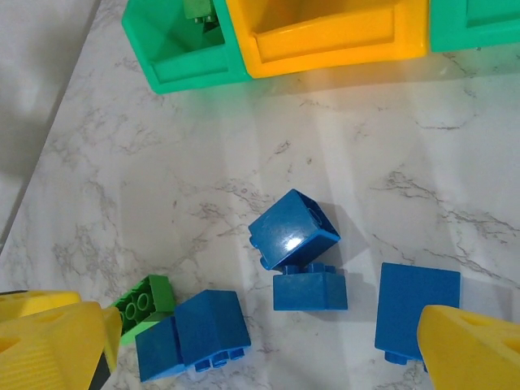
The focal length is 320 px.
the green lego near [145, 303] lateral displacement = 9.4 cm left.
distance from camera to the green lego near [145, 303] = 25.6 cm.
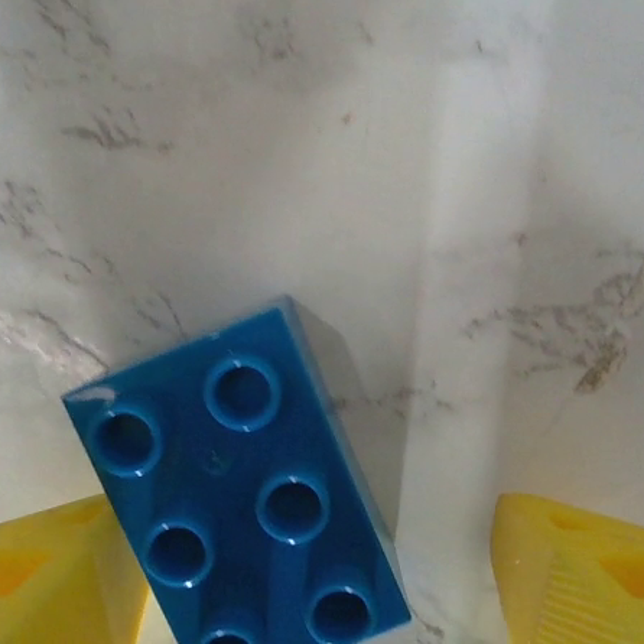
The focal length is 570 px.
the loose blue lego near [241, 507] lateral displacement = 1.1 cm left.
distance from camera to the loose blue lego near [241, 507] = 7.5 cm.
